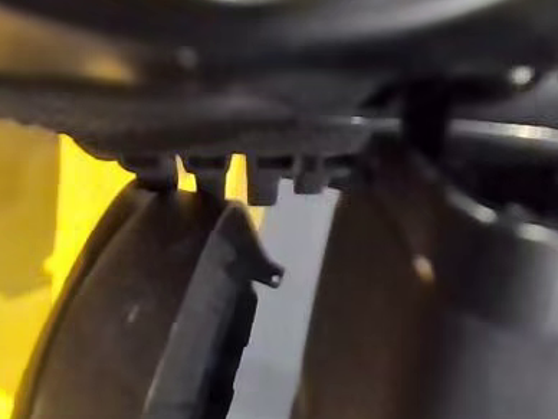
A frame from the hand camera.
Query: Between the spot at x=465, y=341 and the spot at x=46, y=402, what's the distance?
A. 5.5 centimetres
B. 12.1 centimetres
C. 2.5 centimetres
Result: B
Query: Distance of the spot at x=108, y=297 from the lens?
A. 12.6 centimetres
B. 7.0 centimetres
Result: A
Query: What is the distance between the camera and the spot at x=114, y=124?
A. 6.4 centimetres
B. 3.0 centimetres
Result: A
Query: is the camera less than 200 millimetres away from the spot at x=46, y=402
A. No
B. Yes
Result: B
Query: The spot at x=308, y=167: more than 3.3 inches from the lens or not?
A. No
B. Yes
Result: B
